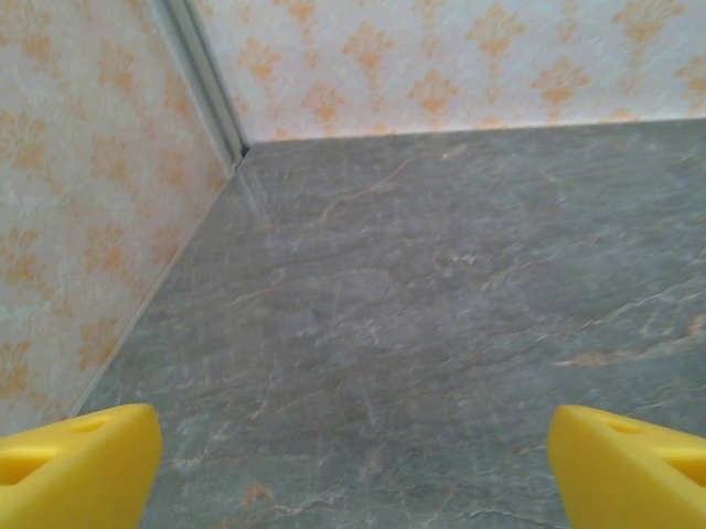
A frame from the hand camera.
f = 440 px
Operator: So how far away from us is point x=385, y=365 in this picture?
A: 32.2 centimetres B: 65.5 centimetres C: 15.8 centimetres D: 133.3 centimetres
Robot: A: 32.2 centimetres
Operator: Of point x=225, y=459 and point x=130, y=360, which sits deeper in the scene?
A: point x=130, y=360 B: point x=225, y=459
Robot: A: point x=130, y=360
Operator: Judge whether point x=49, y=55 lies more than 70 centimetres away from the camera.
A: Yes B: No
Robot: B: No
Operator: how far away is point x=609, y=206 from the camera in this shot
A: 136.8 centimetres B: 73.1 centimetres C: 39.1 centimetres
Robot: C: 39.1 centimetres
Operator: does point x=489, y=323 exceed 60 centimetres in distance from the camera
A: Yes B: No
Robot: B: No
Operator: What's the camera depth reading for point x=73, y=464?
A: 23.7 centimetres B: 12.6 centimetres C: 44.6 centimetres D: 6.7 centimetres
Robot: D: 6.7 centimetres
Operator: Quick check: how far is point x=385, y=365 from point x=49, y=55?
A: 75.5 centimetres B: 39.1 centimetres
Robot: B: 39.1 centimetres
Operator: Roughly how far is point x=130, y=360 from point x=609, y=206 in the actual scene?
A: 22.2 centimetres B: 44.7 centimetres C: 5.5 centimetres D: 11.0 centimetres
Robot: B: 44.7 centimetres
